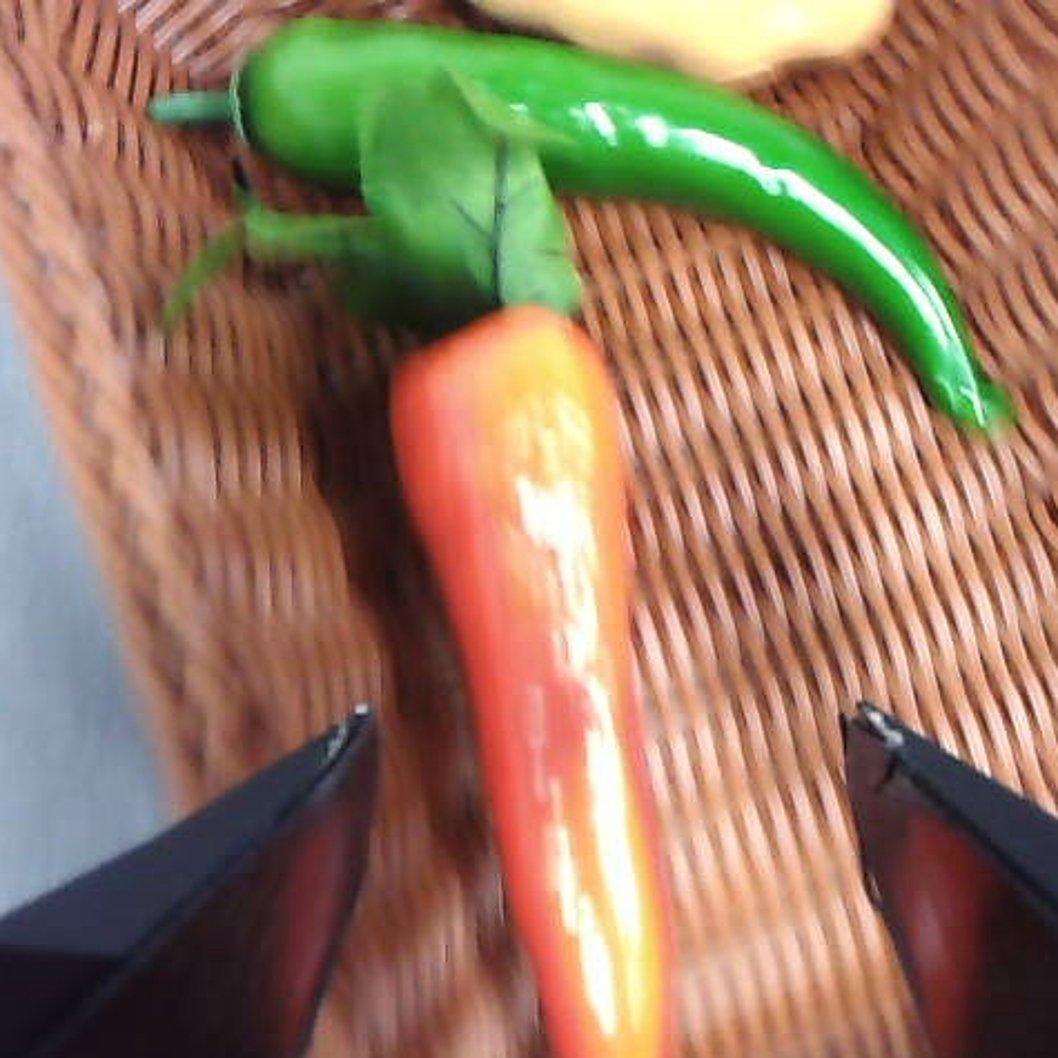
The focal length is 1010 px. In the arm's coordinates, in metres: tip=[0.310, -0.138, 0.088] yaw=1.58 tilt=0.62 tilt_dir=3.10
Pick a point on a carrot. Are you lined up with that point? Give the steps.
Carrot: at (533, 647)
Going straight down, the gripper lands at: (609, 755)
Gap right in the picture ≈ -0.013 m
Gap up in the picture ≈ 0.017 m
Picture right, in the arm's axes = (cos(yaw), sin(yaw)) = (cos(1.58), sin(1.58)) = (-0.009, 1.000)
Picture up, in the arm's axes = (-sin(yaw), cos(yaw)) = (-1.000, -0.009)
Move = gap right × picture right + gap up × picture up = -0.013 × (-0.009, 1.000) + 0.017 × (-1.000, -0.009) = (-0.017, -0.013) m
Goal = tip + move = (0.310, -0.138) + (-0.017, -0.013) = (0.293, -0.151) m
Length of the move = √((-0.017)² + (-0.013)²) = 0.021 m
Lined up (within 0.02 m)? 0.021 ≥ 0.02, so no
